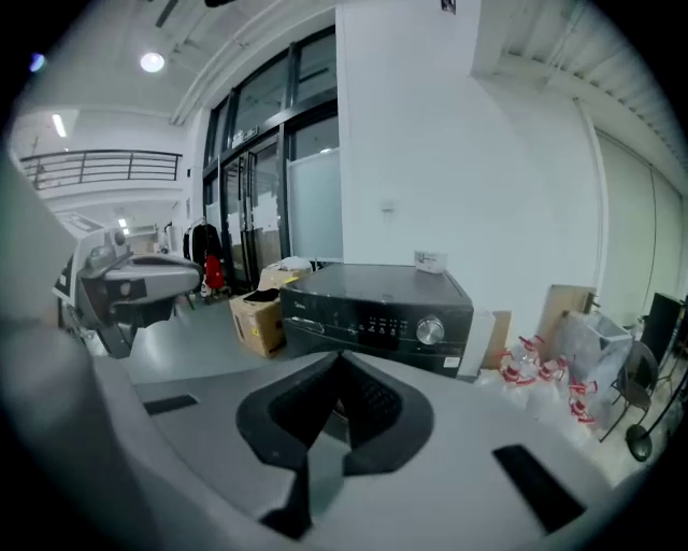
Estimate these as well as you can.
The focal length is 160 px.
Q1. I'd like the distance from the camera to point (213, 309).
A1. 2.10 m

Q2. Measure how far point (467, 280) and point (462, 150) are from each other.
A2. 0.95 m

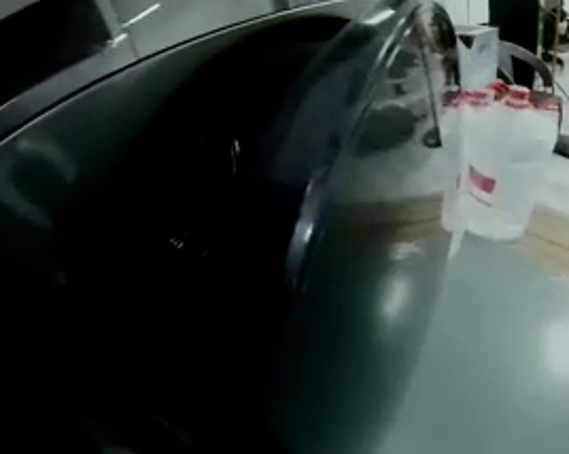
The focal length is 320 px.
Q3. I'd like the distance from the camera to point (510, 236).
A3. 1.09 m

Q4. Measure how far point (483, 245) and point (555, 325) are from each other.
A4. 0.36 m

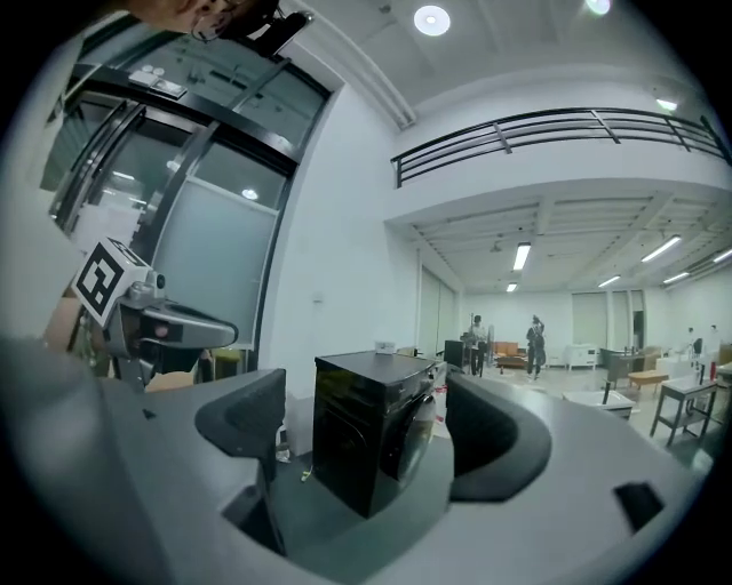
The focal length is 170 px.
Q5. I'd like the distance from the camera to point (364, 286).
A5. 1.91 m

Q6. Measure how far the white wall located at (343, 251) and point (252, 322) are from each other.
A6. 1.07 m

